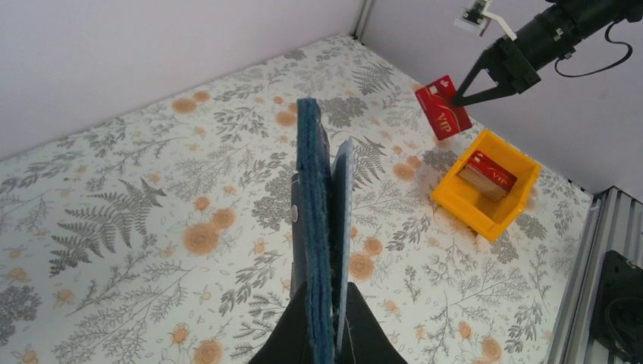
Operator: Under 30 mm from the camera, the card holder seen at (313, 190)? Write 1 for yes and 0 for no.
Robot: 0
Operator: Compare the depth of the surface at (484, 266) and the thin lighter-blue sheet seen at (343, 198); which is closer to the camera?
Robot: the thin lighter-blue sheet seen at (343, 198)
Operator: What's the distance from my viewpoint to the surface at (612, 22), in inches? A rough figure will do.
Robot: The camera is 14 in from the surface at (612, 22).
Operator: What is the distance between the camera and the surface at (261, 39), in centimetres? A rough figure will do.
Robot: Depth: 67 cm.
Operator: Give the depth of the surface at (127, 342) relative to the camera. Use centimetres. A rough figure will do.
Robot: About 34 cm.
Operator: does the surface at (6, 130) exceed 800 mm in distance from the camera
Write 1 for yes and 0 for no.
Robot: 0
